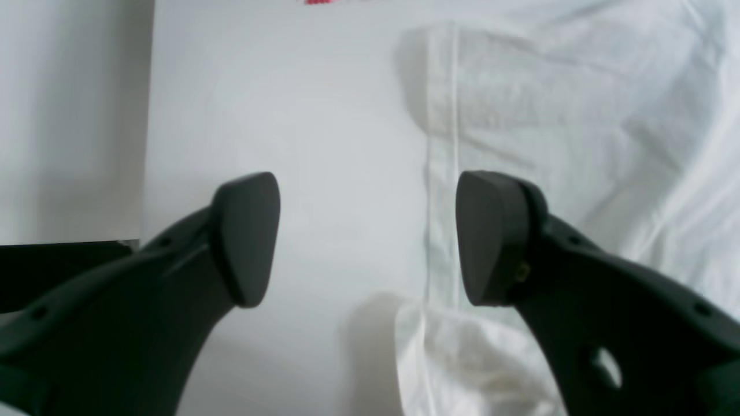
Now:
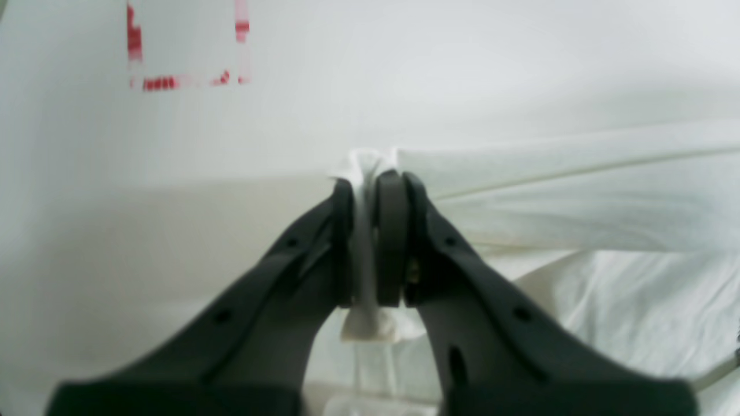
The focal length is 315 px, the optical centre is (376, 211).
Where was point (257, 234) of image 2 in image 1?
[379, 141]
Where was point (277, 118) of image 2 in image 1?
[407, 45]
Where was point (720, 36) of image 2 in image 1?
out of view
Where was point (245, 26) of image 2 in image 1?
out of view
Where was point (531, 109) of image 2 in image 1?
[651, 49]
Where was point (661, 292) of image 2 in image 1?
out of view
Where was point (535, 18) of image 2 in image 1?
out of view
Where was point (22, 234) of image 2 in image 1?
[204, 124]
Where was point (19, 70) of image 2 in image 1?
out of view
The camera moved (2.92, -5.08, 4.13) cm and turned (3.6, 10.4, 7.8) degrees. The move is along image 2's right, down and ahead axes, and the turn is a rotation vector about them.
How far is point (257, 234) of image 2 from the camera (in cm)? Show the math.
In image 1: (379, 141)
Lens distortion: small
Corrected for the turn = (379, 141) rotated by (-3.6, -10.4, -7.8) degrees = (313, 165)
Parallax in y = 165 − 234 = -69 px
Pixels from centre = 165 − 211 = -46 px
Depth = (focal length × move down − pixels from centre × move ahead) ÷ parallax = (315 × (-5.08) − (-46) × 4.13) ÷ (-69) = (-1600.2 − (-189.98)) ÷ (-69) = -1410.22 ÷ (-69) = 20.4 cm
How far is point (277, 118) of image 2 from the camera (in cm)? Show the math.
In image 1: (407, 45)
Lens distortion: small
Corrected for the turn = (407, 45) rotated by (-3.6, -10.4, -7.8) degrees = (329, 70)
Parallax in x = 329 − 277 = 52 px
Pixels from centre = 329 − 376 = -47 px
Depth = (focal length × move right − pixels from centre × move ahead) ÷ parallax = (315 × 2.92 − (-47) × 4.13) ÷ 52 = (919.8 − (-194.11)) ÷ 52 = 1113.91 ÷ 52 = 21.4 cm
